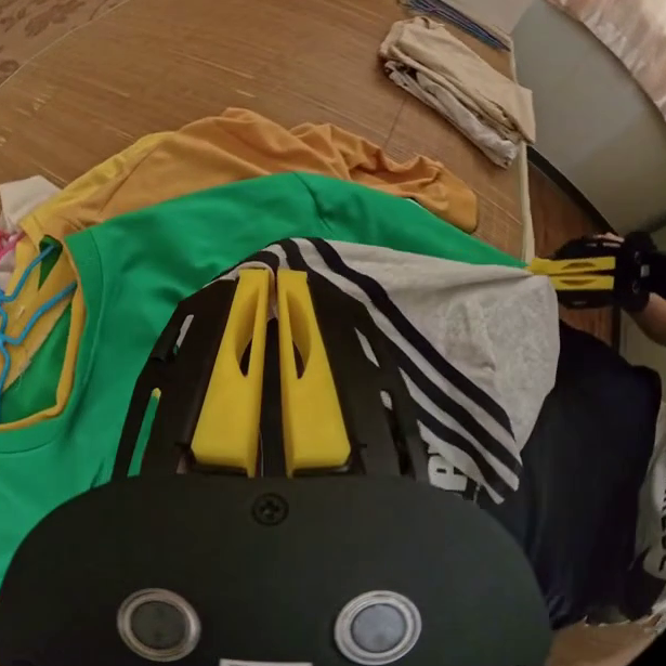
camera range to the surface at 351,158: 0.351 metres.
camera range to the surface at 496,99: 0.471 metres.
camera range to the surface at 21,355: 0.195 metres.
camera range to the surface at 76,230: 0.217 metres.
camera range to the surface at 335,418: 0.075 metres.
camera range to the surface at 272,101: 0.395 metres.
